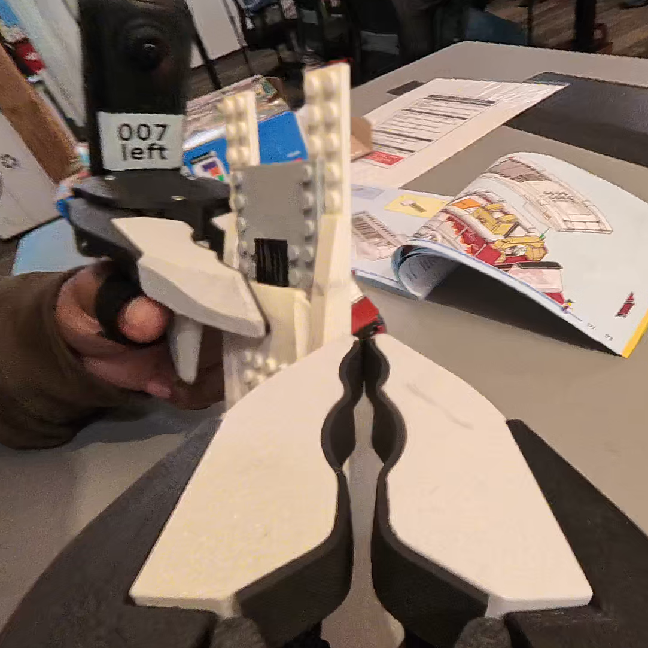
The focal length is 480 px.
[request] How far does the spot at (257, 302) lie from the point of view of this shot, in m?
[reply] The camera is 0.172 m from the spot at (257, 302).
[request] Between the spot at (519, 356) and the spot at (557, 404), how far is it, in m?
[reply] About 0.041 m, straight-line.
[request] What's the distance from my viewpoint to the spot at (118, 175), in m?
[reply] It's roughly 0.266 m from the lens.
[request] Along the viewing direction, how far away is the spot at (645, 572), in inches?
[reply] Approximately 2.3 in.
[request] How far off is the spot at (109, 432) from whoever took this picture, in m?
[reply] Looks like 0.345 m.
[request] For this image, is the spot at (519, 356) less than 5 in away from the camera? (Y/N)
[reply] N
